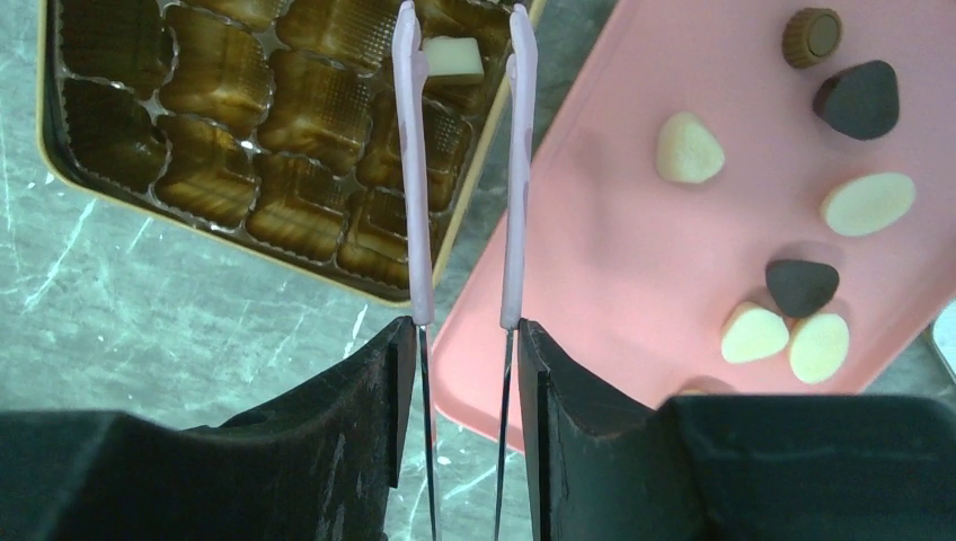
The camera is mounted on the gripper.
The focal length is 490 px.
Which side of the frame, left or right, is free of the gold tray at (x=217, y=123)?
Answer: right
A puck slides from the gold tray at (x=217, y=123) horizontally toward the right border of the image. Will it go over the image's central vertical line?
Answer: yes
